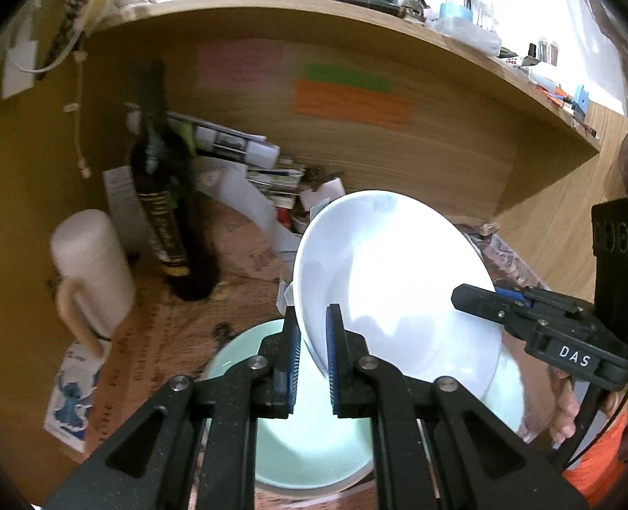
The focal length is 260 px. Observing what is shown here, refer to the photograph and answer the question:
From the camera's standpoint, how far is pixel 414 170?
50.1 centimetres

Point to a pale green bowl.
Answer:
[312, 449]

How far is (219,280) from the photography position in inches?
14.03

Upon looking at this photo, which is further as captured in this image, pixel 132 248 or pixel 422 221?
pixel 132 248

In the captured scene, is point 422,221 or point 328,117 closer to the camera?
point 422,221

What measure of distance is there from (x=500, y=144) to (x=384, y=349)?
0.606 metres

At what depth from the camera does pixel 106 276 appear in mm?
207

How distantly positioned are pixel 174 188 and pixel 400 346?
0.254 metres

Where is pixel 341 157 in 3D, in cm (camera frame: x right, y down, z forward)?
(5.4, -19.1, 47.6)

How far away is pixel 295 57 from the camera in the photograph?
1.143ft

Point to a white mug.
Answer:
(94, 269)

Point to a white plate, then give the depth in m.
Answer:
(391,286), 0.158 m

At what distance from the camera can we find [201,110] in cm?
39.2

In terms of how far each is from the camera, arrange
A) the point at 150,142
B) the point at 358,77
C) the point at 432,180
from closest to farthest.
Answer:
the point at 150,142 → the point at 358,77 → the point at 432,180

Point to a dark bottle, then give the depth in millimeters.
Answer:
(165, 210), 241 millimeters

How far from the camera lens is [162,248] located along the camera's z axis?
0.270 meters

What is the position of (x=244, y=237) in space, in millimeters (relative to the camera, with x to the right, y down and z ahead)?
(-99, -24, 355)

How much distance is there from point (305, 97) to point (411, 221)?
1.193 feet

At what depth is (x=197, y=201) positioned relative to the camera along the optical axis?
0.280m

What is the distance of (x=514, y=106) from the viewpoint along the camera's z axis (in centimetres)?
34.0

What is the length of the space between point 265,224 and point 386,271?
25.3cm
